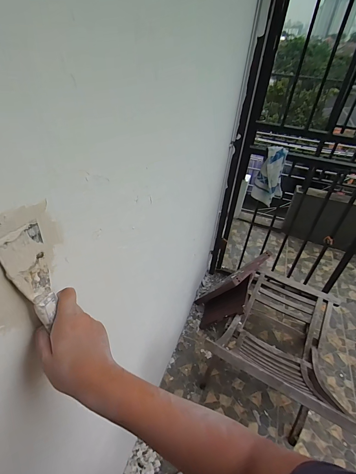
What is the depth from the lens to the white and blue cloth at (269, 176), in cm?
150.4
